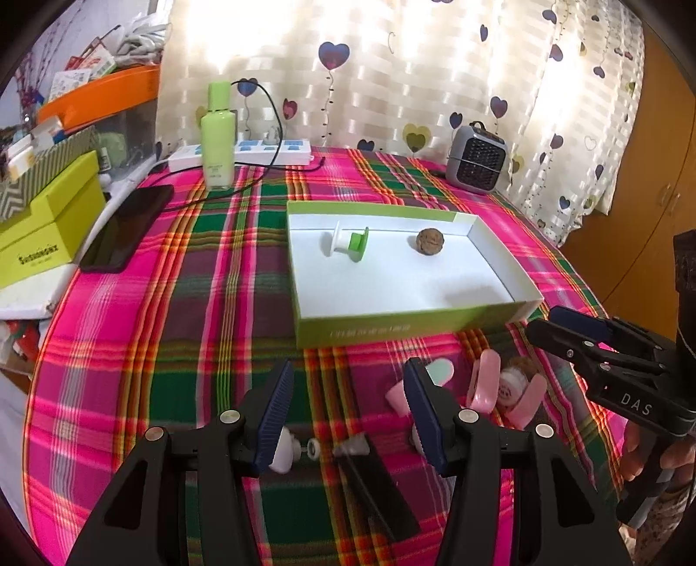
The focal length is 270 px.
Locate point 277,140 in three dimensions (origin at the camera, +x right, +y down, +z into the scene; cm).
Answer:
(-12.7, -28.1, 41.3)

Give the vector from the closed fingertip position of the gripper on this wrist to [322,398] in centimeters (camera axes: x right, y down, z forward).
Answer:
(-1.6, 3.1, 3.2)

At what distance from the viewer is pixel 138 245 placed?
0.22 meters

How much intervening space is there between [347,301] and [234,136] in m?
0.27

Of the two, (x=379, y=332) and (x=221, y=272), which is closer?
(x=379, y=332)

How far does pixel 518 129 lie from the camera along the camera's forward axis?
490 millimetres

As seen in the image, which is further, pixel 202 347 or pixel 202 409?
pixel 202 347

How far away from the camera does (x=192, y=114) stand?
0.40m

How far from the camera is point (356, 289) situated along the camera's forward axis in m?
0.23

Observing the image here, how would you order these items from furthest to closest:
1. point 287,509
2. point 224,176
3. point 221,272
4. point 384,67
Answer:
point 384,67 > point 224,176 > point 221,272 > point 287,509

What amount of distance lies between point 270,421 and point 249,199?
299mm

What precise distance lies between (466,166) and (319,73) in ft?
1.13

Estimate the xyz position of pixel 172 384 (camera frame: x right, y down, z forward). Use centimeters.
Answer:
(-11.8, 5.9, 14.5)

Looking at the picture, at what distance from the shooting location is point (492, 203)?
0.47 m

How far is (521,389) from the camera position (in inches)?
6.35

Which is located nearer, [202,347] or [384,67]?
[202,347]

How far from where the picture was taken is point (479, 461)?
54 millimetres

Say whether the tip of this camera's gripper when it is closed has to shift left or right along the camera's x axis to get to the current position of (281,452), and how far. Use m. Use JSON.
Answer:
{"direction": "left", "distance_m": 0.033}

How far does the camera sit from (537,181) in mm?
708

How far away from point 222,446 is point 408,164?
57.8cm

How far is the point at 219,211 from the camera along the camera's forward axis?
0.28 metres

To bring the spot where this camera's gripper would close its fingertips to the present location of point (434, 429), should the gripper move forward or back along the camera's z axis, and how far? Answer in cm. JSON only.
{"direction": "back", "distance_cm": 5.8}

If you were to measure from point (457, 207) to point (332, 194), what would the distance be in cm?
21.2

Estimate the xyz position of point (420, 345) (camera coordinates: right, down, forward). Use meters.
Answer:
(0.057, 0.039, 0.203)

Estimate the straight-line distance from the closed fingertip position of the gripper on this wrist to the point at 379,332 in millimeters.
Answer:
61

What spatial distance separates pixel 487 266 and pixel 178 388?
0.33 m

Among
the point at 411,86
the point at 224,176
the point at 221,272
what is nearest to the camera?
the point at 221,272
